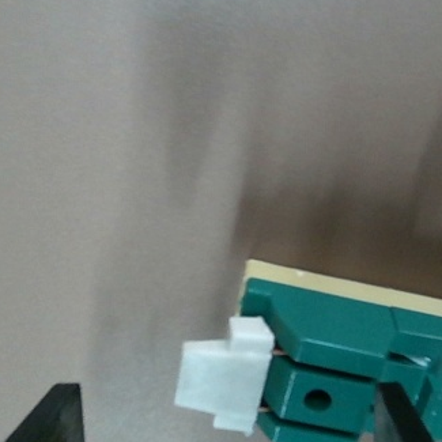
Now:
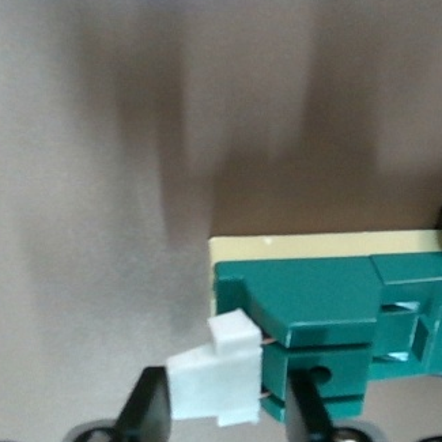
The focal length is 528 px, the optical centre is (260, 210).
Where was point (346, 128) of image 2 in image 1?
[401, 185]
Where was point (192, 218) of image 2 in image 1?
[236, 237]
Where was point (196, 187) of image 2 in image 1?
[251, 208]
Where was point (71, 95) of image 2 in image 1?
[163, 100]
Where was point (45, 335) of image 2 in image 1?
[78, 315]
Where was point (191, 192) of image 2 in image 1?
[245, 212]
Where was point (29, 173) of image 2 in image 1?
[109, 159]
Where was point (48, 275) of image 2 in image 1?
[97, 258]
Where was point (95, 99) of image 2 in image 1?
[183, 108]
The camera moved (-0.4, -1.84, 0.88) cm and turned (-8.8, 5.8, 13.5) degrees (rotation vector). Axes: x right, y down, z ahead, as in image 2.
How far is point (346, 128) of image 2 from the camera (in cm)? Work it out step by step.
Same point in image 1: (401, 185)
Lens distortion: small
With the camera's turn undone = (401, 185) rotated by (8.8, -5.8, -13.5) degrees = (329, 78)
Shift in y = 78 − 128 = -50 px
Pixels from centre = 78 − 210 = -132 px
Depth = (focal length × move down − pixels from centre × move ahead) / shift = (528 × (-1.84) − (-132) × 0.88) / (-50) = (-971.52 − (-116.16)) / (-50) = -855.36 / (-50) = 17.1 cm
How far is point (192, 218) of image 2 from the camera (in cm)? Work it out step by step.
Same point in image 1: (236, 237)
Lens distortion: small
With the camera's turn undone = (236, 237) rotated by (8.8, -5.8, -13.5) degrees = (180, 168)
Shift in y = 168 − 218 = -50 px
Pixels from centre = 168 − 210 = -42 px
Depth = (focal length × move down − pixels from centre × move ahead) / shift = (528 × (-1.84) − (-42) × 0.88) / (-50) = (-971.52 − (-36.96)) / (-50) = -934.56 / (-50) = 18.7 cm
